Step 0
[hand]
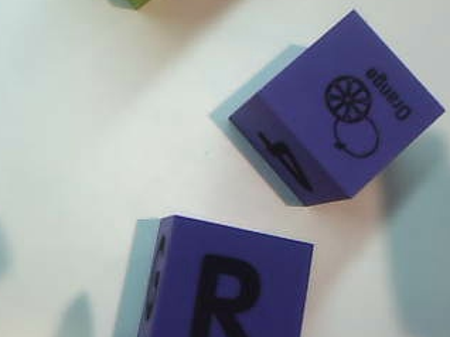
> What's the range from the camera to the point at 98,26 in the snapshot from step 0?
about 271 mm
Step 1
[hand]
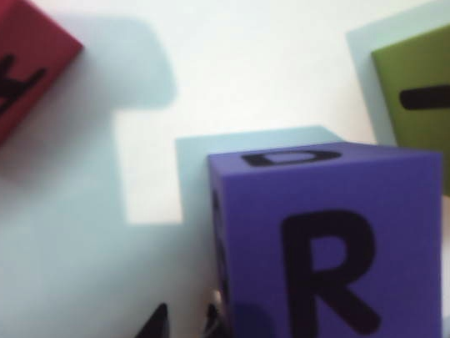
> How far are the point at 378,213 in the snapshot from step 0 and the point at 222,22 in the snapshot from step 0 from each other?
about 108 mm
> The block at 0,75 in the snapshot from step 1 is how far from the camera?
about 88 mm
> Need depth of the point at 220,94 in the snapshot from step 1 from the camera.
about 128 mm
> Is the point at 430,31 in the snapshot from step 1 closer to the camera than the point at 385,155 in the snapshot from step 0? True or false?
true
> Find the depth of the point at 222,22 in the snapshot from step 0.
about 282 mm
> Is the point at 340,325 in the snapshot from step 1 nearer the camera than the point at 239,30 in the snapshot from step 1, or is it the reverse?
the point at 340,325 in the snapshot from step 1
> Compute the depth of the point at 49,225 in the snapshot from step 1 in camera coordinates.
about 128 mm
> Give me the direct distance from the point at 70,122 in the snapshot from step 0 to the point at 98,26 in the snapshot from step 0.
about 44 mm
